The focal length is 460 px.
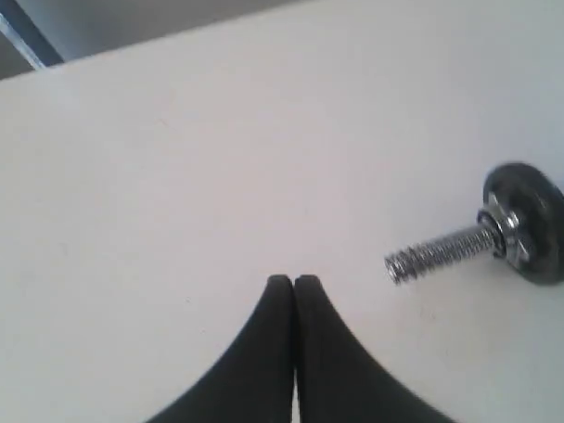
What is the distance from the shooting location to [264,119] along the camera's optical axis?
1.647 ft

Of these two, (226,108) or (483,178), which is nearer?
(483,178)

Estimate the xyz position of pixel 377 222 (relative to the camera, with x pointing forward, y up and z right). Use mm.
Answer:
(405, -9, 84)

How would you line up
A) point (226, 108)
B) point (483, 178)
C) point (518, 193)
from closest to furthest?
1. point (518, 193)
2. point (483, 178)
3. point (226, 108)

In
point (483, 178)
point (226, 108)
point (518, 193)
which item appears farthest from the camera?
point (226, 108)

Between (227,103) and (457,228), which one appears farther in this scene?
(227,103)

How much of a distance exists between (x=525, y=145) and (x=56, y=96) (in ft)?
1.88

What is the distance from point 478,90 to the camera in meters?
0.45

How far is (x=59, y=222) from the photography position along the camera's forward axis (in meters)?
0.49

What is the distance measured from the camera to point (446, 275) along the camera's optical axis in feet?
1.21

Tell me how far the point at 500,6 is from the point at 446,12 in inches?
2.28

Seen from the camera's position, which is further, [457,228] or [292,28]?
[292,28]

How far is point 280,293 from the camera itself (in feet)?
0.34

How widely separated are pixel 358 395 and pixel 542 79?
1.553 ft

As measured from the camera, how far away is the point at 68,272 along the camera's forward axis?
0.45 meters

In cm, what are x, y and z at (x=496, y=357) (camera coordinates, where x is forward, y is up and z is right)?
(32.9, -10.2, 15.1)

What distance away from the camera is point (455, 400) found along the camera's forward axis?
322 mm

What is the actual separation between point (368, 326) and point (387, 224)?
91 mm

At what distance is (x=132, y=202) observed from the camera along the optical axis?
484 millimetres

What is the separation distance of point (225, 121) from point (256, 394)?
18.46 inches

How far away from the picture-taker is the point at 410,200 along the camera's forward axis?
0.41 m

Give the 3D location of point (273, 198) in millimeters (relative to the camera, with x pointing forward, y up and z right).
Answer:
(443, 12, -9)

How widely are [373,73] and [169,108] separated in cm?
24.5
